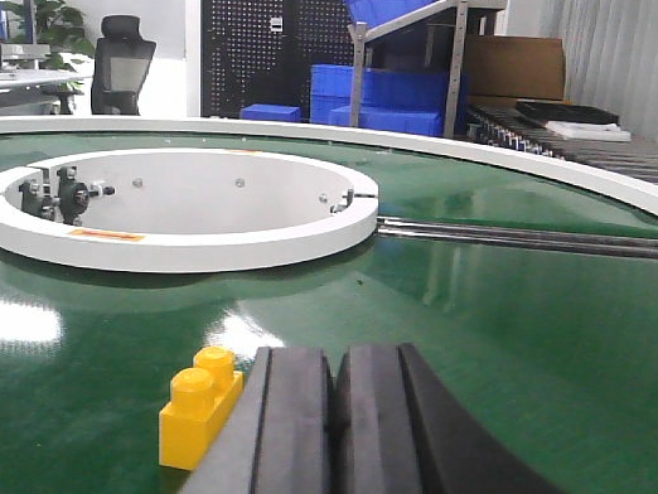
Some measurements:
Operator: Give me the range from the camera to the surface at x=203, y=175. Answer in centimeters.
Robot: 122.4 cm
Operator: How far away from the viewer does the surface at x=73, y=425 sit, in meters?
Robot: 0.421 m
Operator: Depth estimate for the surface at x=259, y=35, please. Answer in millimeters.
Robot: 4451 mm
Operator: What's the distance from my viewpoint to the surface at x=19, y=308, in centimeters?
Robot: 59.6 cm
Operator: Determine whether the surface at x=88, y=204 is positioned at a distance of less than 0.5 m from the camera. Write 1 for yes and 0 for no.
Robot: 0
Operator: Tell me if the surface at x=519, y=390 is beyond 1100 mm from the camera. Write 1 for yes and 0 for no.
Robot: 0
